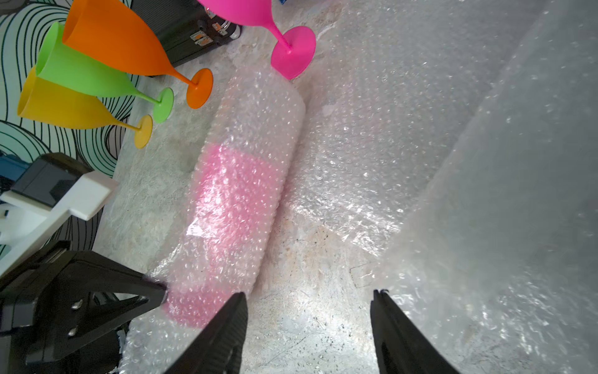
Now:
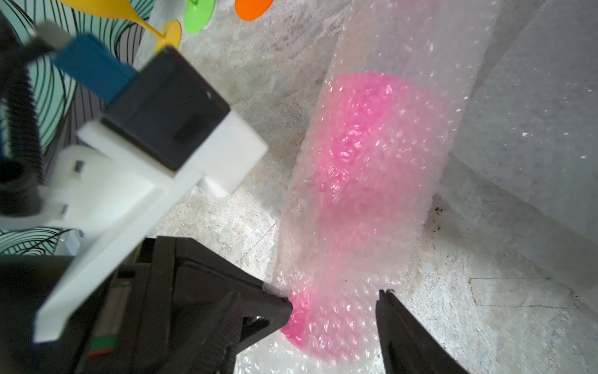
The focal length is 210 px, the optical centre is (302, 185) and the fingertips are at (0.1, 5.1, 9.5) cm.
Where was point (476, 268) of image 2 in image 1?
[352, 260]
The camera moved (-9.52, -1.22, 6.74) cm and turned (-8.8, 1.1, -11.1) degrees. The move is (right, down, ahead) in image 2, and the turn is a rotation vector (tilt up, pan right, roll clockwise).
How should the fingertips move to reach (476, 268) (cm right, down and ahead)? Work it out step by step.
Match in image 1: (352, 260)
Lens distortion: small
With the camera's turn undone = (352, 260) rotated by (8.8, -1.1, 11.1) degrees = (334, 233)
Parallax in x = 334 − 476 = -142 px
Pixels from centre = 334 − 302 = 32 px
Depth = (focal length × move right − pixels from centre × move ahead) / parallax = (210 × (-9.52) − 32 × 6.74) / (-142) = (-1999.2 − 215.68) / (-142) = -2214.88 / (-142) = 15.6 cm
Right of the camera ≈ 13.0 cm
Down from the camera ≈ 5.8 cm
From the fingertips = (right, down, depth) − fingertips = (13.0, 5.8, 15.6) − (0.1, 5.1, 9.5) = (12.9, 0.7, 6.1) cm
Between the fingers? no
